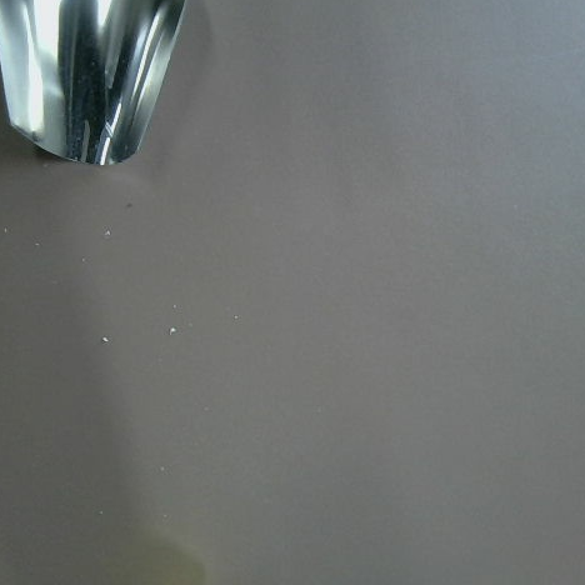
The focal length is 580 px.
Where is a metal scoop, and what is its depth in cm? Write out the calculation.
Position in the image: (86, 73)
Opposite edges: (1, 75), (165, 75)
Apparent size = 165 - 1 = 164 px
Real size ≈ 8.1 cm
Depth = focal length * real size / apparent size = 580 * 8.1 / 164 = 28.6 cm
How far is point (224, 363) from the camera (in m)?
0.349
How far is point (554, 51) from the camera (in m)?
0.342
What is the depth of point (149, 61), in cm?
30.3
